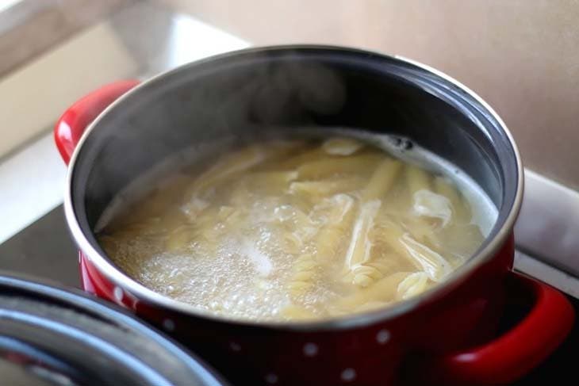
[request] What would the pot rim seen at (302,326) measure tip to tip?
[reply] 7.6 inches
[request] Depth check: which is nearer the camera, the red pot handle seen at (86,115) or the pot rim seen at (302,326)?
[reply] the pot rim
